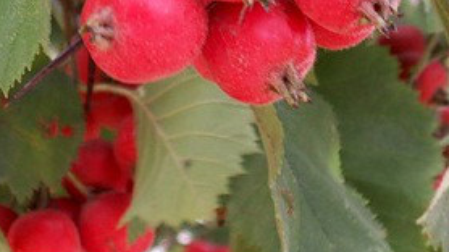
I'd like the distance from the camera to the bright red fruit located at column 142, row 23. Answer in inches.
8.9

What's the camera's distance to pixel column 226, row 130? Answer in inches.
13.2

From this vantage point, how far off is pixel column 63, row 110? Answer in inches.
13.0

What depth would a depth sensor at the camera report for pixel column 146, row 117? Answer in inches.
13.3

